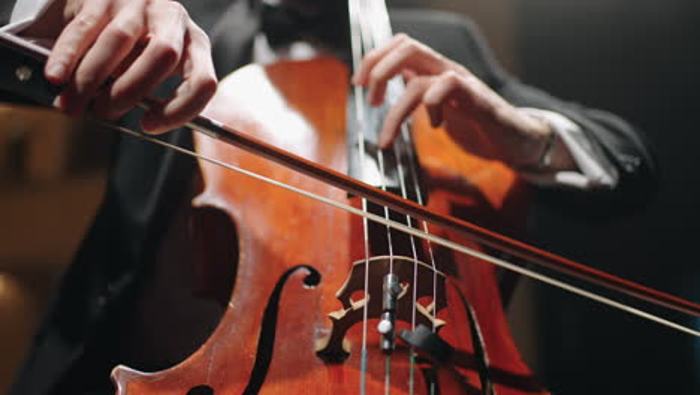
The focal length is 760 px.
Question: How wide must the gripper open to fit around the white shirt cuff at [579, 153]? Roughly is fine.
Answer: 0.06 m

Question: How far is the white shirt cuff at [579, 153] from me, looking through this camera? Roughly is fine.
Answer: 0.69 m

